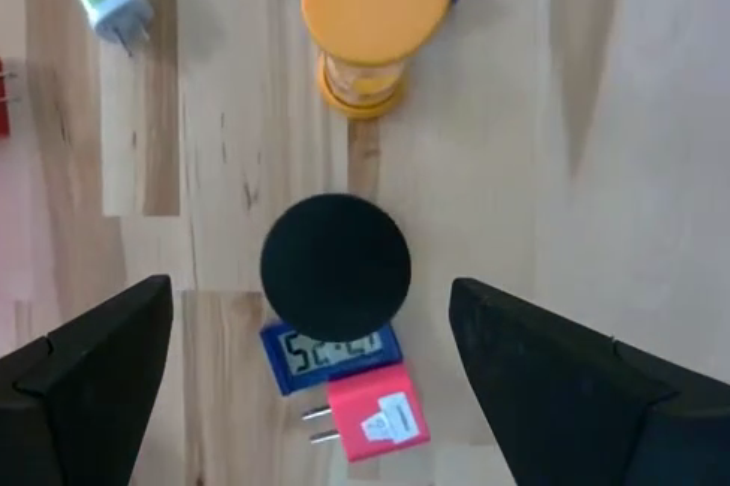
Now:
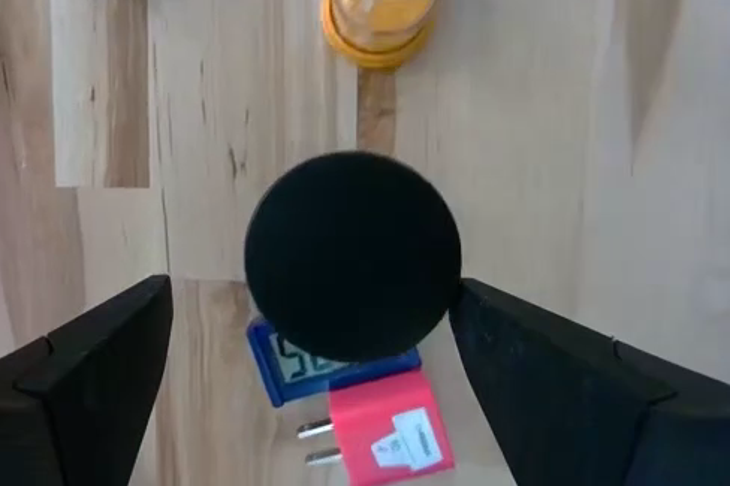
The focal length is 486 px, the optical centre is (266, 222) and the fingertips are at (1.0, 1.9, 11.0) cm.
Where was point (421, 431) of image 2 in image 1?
[401, 411]
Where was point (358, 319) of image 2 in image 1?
[337, 312]
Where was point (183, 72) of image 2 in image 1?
[207, 122]
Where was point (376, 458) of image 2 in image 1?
[365, 433]
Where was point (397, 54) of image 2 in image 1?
[378, 108]
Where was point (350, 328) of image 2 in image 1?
[332, 318]
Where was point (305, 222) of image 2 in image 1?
[300, 244]
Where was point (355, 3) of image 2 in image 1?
[341, 75]
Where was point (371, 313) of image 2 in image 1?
[346, 307]
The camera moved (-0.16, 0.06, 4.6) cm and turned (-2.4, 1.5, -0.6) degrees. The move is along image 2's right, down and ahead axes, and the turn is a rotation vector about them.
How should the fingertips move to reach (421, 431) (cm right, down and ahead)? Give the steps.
Match in image 1: (401, 411)
Lens distortion: small
Without the rotation = (401, 411) rotated by (2.4, -1.5, 0.6) degrees = (384, 388)
Parallax in y = 388 - 431 = -43 px
Pixels from centre = 388 - 222 = 166 px
Depth = (focal length * move down - pixels from centre * move ahead) / parallax = (486 * 0.06 - 166 * 4.6) / (-43) = (29.16 - 763.6) / (-43) = -734.44 / (-43) = 17.1 cm
Right of the camera = (x - centre x) * depth / focal length = (421 - 266) * 17.1 / 486 = 5.5 cm
Down from the camera = (y - centre y) * depth / focal length = (431 - 222) * 17.1 / 486 = 7.4 cm
From the fingertips = (right, down, depth) - fingertips = (5.5, 7.4, 17.1) - (1.0, 1.9, 11.0) = (4.5, 5.5, 6.1) cm
Between the fingers? no
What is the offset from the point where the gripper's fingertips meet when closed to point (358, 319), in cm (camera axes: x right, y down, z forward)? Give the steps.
Match in image 1: (337, 312)
Lens distortion: small
Without the rotation = (337, 312) rotated by (2.4, -1.5, 0.6) degrees = (323, 291)
Parallax in x = 323 - 358 = -35 px
Pixels from centre = 323 - 266 = 57 px
Depth = (focal length * move right - pixels from centre * move ahead) / parallax = (486 * (-0.16) - 57 * 4.6) / (-35) = (-77.76 - 262.2) / (-35) = -339.96 / (-35) = 9.7 cm
Right of the camera = (x - centre x) * depth / focal length = (358 - 266) * 9.7 / 486 = 1.8 cm
Down from the camera = (y - centre y) * depth / focal length = (319 - 222) * 9.7 / 486 = 1.9 cm
From the fingertips = (right, down, depth) - fingertips = (1.8, 1.9, 9.7) - (1.0, 1.9, 11.0) = (0.8, 0.0, -1.3) cm
Between the fingers? yes
